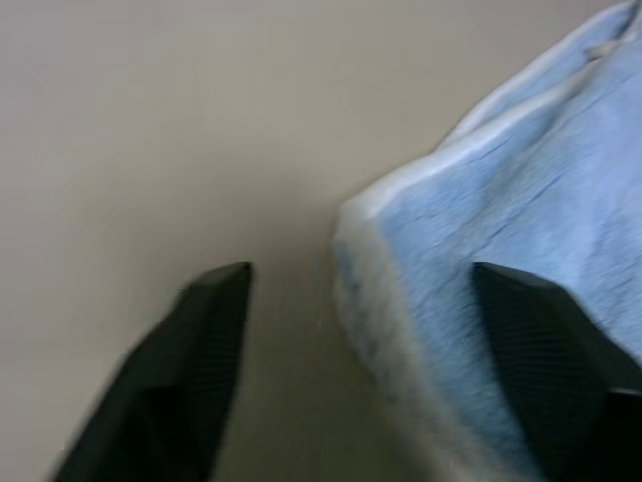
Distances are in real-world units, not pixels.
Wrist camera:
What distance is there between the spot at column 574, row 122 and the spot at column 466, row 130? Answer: 0.032 metres
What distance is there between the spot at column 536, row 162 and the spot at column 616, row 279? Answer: 0.038 metres
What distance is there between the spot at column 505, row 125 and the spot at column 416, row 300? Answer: 0.065 metres
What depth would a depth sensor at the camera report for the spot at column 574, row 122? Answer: 0.115 metres
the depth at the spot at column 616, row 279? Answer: 0.104 metres
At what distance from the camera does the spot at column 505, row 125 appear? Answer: 0.121 metres
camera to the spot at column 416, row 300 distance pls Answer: 0.096 metres
